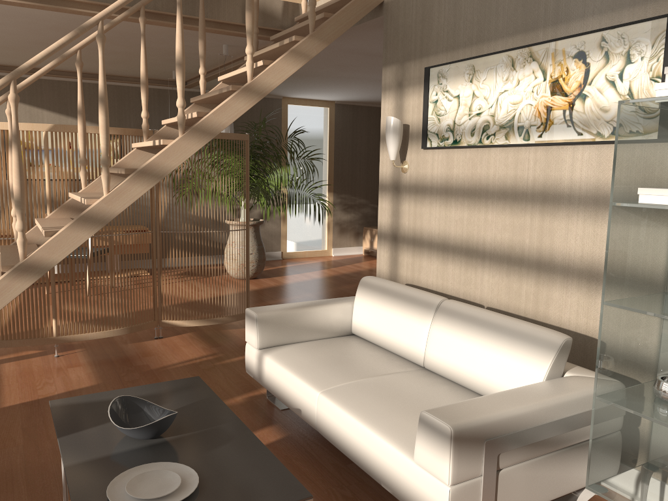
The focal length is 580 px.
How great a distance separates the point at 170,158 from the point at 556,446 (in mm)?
2444

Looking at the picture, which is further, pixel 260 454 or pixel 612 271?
pixel 260 454

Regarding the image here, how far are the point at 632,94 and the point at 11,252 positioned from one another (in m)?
3.39

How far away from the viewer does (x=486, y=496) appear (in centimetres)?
193

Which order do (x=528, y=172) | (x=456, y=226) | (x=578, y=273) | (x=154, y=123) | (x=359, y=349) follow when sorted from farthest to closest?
(x=154, y=123), (x=456, y=226), (x=359, y=349), (x=528, y=172), (x=578, y=273)

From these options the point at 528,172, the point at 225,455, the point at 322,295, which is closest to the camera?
the point at 225,455

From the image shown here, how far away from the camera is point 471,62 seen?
3175 mm

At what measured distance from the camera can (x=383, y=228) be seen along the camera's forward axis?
158 inches

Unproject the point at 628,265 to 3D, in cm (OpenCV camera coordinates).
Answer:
(97, 5, 191)

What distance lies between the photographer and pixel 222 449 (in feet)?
7.30

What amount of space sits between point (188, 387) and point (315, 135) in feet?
21.2

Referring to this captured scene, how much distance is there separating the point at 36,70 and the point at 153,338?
13.4ft

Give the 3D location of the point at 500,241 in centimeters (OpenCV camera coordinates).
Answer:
(89, -5, 308)

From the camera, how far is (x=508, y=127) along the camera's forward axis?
9.76 ft

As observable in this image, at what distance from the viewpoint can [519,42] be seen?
2.90 metres

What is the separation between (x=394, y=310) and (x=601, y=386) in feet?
4.41

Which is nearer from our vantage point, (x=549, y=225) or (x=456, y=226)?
(x=549, y=225)

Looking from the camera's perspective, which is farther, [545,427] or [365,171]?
[365,171]

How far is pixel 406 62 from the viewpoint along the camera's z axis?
3698 millimetres

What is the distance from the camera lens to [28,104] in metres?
6.85

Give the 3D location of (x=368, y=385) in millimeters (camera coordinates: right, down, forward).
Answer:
(157, 616, 2644)

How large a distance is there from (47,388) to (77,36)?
6.86 feet

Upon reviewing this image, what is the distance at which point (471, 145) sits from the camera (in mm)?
3198
